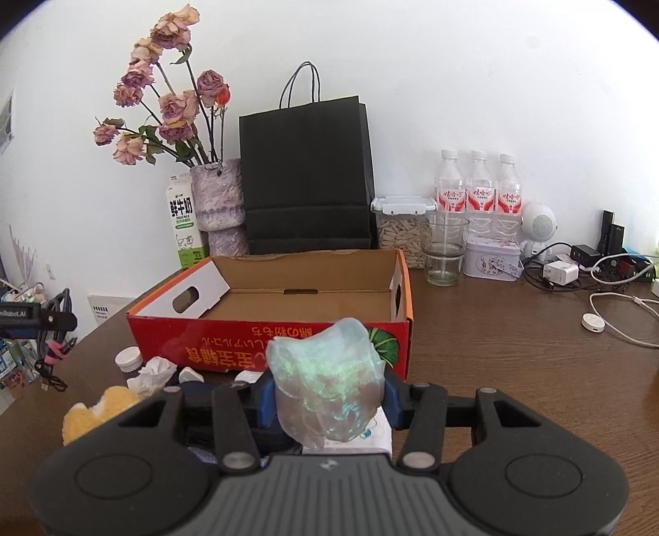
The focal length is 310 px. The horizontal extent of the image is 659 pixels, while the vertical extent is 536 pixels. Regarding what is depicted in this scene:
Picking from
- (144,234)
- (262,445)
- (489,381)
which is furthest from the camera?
(144,234)

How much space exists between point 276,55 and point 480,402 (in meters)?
0.751

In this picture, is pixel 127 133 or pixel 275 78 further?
pixel 275 78

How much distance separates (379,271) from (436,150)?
0.308 meters

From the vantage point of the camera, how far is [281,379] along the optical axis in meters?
0.114

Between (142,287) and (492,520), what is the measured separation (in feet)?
3.726

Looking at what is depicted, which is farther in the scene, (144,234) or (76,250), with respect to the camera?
(76,250)

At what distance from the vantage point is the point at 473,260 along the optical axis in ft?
1.648

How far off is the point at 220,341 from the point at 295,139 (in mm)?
407

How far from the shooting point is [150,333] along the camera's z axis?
31.2 centimetres

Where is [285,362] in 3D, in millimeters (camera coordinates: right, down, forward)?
(-17, 25, 118)

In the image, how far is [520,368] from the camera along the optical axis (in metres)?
0.287

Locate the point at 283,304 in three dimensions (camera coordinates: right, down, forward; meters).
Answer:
(-0.074, 0.010, 0.481)

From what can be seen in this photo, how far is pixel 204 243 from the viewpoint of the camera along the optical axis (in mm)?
692

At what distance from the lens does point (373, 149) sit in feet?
1.915

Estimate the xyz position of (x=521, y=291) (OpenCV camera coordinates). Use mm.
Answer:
(325, -11, 445)

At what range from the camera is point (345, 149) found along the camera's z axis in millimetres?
490

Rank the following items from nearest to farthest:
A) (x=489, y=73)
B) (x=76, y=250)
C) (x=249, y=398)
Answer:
(x=249, y=398) → (x=489, y=73) → (x=76, y=250)

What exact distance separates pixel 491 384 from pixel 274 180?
0.503 meters

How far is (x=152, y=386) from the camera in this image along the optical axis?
26.1 centimetres

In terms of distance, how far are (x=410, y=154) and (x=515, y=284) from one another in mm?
331

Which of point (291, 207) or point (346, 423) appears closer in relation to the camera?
point (346, 423)

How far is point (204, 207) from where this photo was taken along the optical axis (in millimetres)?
598
